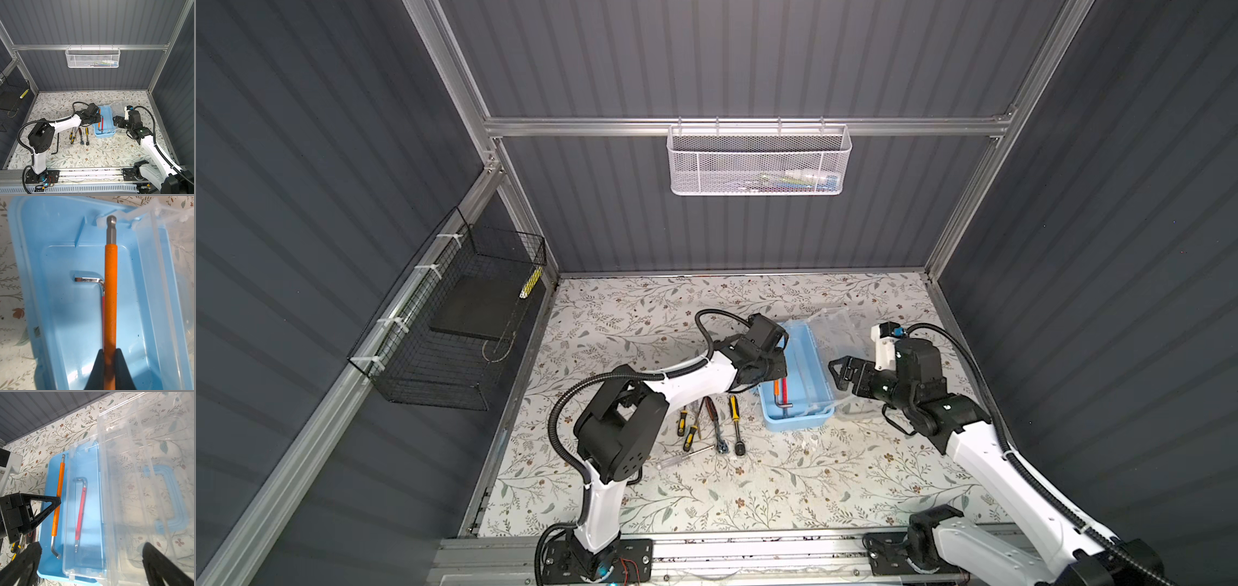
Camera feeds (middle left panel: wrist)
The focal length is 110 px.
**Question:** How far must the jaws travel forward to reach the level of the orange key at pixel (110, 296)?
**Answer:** 15 millimetres

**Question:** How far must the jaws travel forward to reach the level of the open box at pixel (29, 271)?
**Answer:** 9 millimetres

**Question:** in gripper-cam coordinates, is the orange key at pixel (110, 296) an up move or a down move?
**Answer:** Up

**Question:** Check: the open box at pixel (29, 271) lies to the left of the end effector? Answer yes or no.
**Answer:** Yes

